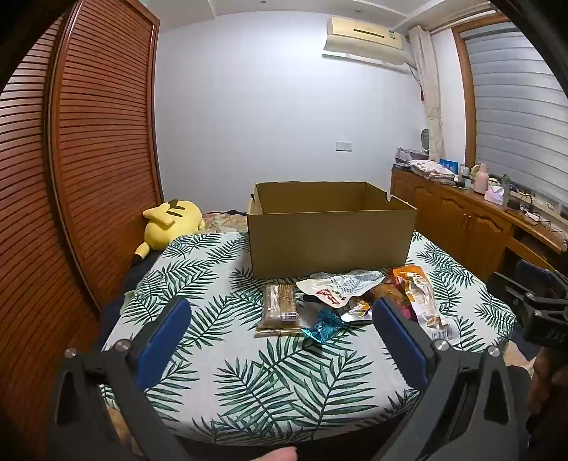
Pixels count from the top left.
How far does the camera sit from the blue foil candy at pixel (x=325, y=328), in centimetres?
25.3 cm
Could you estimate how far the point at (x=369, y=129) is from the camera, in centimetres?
196.9 cm
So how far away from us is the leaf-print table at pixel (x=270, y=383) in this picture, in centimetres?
19.8 cm
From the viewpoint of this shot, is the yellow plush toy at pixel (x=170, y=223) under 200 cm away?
yes
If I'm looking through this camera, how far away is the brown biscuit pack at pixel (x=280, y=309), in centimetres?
28.3 cm
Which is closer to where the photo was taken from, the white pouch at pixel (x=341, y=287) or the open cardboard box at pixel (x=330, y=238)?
the white pouch
